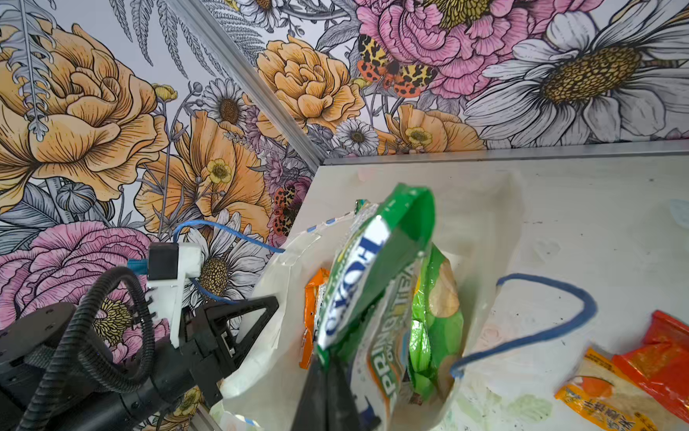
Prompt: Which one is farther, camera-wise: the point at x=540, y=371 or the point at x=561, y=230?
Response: point at x=561, y=230

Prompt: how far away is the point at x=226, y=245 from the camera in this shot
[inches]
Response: 26.2

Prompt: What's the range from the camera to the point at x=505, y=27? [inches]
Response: 15.9

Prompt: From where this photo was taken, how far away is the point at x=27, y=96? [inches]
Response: 14.8

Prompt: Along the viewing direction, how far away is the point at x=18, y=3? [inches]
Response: 14.4

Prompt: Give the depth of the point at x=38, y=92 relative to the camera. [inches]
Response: 15.2

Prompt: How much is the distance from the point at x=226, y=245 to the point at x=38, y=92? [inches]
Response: 16.5

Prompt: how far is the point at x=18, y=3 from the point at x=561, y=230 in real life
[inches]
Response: 35.3

